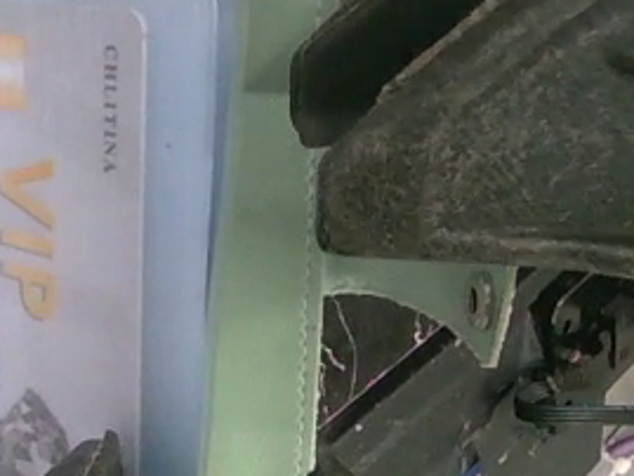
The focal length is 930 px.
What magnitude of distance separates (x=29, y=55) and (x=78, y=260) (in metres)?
0.032

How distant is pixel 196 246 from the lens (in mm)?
136

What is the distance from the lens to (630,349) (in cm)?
42.6

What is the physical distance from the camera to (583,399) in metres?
0.397

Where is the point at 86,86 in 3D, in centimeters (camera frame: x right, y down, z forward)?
(-3.4, -2.2, 13.7)

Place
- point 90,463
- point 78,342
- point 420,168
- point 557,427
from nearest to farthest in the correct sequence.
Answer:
1. point 420,168
2. point 90,463
3. point 78,342
4. point 557,427

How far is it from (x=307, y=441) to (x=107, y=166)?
6.2cm

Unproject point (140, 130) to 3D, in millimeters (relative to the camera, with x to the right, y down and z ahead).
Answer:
(-26, -16, 136)

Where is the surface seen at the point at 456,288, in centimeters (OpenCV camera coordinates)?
(2.2, 0.8, 14.9)

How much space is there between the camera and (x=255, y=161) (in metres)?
0.143

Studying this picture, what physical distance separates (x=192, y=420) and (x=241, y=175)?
0.039m

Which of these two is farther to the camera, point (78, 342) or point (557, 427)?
point (557, 427)

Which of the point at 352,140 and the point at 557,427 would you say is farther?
the point at 557,427

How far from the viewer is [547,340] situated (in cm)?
36.8

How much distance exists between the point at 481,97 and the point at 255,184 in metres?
0.054

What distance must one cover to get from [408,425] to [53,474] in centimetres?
21.1

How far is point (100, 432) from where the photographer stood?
0.151m

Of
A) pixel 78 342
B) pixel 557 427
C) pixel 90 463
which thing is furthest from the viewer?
pixel 557 427

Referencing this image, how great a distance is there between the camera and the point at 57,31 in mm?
138

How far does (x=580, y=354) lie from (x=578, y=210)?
30.1cm

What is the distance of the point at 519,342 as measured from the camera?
36.1 cm

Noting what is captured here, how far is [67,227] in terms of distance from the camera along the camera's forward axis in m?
0.144
